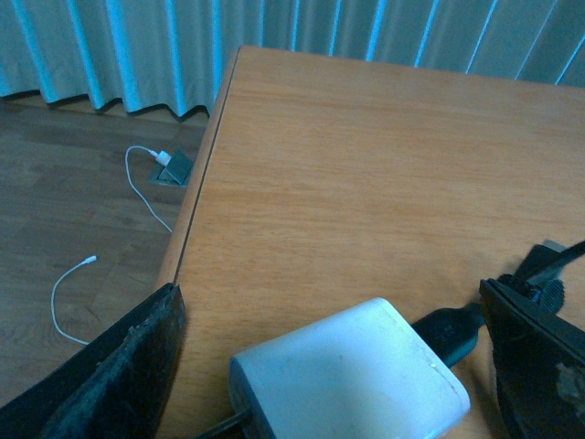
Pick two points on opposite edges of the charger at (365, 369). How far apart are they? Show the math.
Real size ≈ 5.7 cm
Edge pixels: (229, 369), (448, 369)
Apparent size = 448 − 229 = 219 px
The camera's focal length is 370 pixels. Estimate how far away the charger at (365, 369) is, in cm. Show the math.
Depth = focal length × real size / apparent size = 370 × 5.7 / 219 = 9.6 cm
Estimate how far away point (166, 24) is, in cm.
108.4
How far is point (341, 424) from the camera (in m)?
0.080
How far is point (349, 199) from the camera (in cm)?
18.8
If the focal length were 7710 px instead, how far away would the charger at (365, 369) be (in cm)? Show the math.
Depth = focal length × real size / apparent size = 7710 × 5.7 / 219 = 200.7 cm
